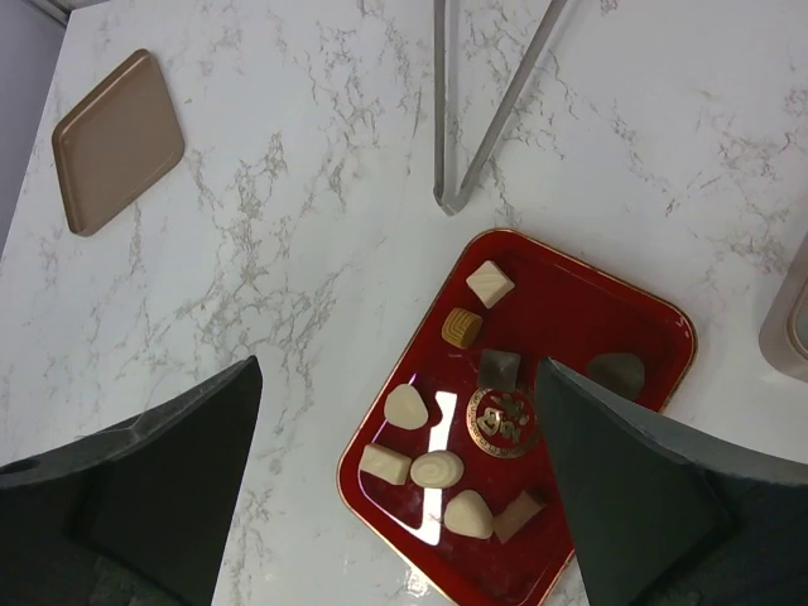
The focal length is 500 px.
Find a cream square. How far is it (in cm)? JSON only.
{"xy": [491, 284], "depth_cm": 35.7}
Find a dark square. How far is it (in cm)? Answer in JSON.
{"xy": [499, 369], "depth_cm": 33.9}
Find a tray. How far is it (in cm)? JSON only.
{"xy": [576, 316], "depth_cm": 34.5}
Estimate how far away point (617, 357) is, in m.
0.31
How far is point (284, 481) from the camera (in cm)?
41.4
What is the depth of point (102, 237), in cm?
57.6
